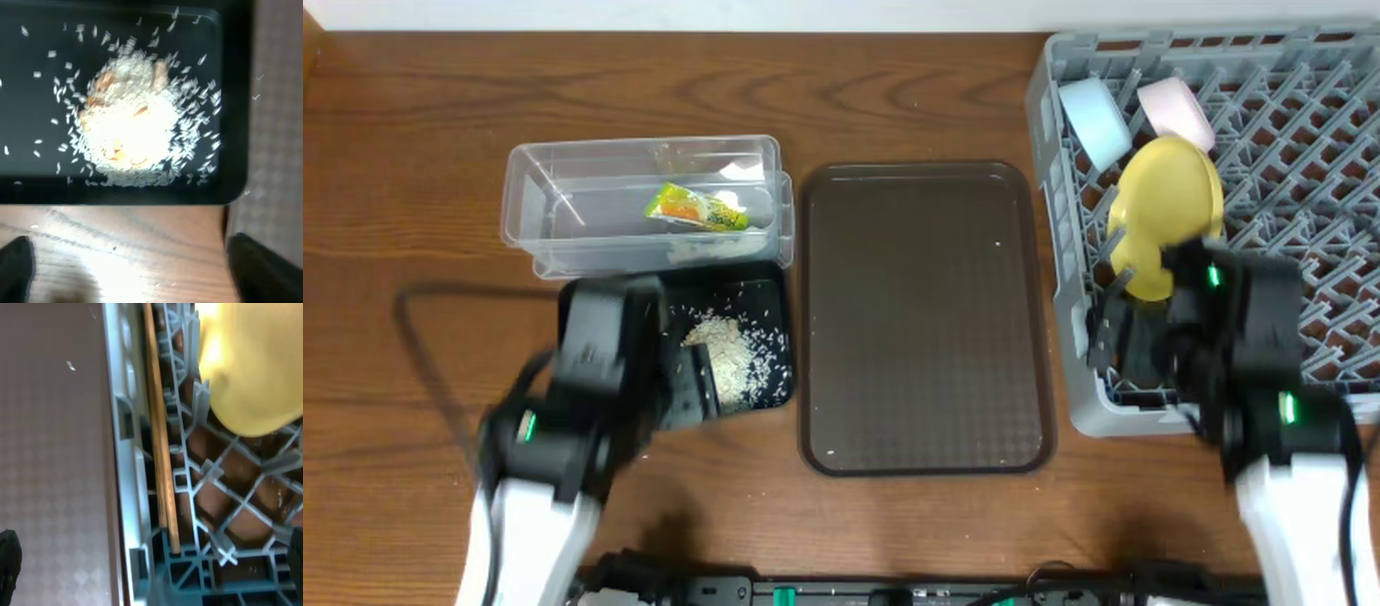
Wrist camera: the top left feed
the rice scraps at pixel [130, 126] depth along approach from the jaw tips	15.4 cm
